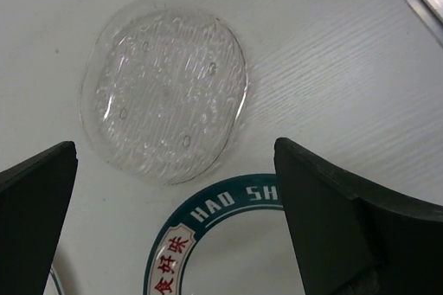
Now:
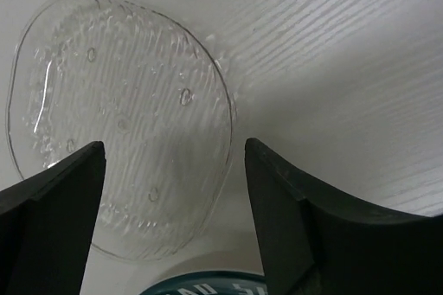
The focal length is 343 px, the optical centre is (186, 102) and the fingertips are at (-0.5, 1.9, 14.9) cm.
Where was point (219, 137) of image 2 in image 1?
[235, 94]
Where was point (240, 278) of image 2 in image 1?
[251, 181]
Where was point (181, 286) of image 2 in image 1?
[207, 197]
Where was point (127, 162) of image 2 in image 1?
[167, 119]
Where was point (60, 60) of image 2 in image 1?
[122, 52]
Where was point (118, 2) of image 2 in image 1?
[171, 7]
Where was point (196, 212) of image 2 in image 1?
[215, 152]
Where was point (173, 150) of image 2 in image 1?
[201, 108]
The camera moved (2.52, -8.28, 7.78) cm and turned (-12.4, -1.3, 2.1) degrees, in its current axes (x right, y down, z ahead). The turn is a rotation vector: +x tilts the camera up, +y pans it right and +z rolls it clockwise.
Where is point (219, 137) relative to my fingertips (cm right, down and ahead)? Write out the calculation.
Match in image 1: (235, 94)
Lens distortion: small
With the camera's turn undone = (235, 94) rotated by (12.4, 1.3, -2.1) degrees = (243, 16)
Disparity in y = 16 - 137 = -121 px
Pixels from centre = 16 - 102 = -86 px
Depth = (focal length * move down - pixels from centre * move ahead) / disparity = (343 * (-8.28) - (-86) * 7.78) / (-121) = (-2840.04 - (-669.08)) / (-121) = -2170.96 / (-121) = 17.9 cm
Right of the camera = (x - centre x) * depth / focal length = (219 - 186) * 17.9 / 343 = 1.7 cm
Down from the camera = (y - centre y) * depth / focal length = (137 - 102) * 17.9 / 343 = 1.8 cm
Offset = (right, down, depth) - fingertips = (1.7, 1.8, 17.9) - (-0.5, 1.9, 14.9) = (2.2, -0.1, 3.0) cm
Between the fingers? no
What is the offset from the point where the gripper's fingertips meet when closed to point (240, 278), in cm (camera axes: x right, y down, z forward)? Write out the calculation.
Match in image 1: (251, 181)
Lens distortion: small
With the camera's turn undone = (251, 181) rotated by (12.4, 1.3, -2.1) degrees = (259, 103)
Disparity in y = 103 - 278 = -175 px
Pixels from centre = 103 - 102 = 1 px
Depth = (focal length * move down - pixels from centre * move ahead) / disparity = (343 * (-8.28) - 1 * 7.78) / (-175) = (-2840.04 - 7.78) / (-175) = -2847.82 / (-175) = 16.3 cm
Right of the camera = (x - centre x) * depth / focal length = (240 - 186) * 16.3 / 343 = 2.6 cm
Down from the camera = (y - centre y) * depth / focal length = (278 - 102) * 16.3 / 343 = 8.4 cm
Offset = (right, down, depth) - fingertips = (2.6, 8.4, 16.3) - (-0.5, 1.9, 14.9) = (3.1, 6.5, 1.4) cm
Between the fingers? no
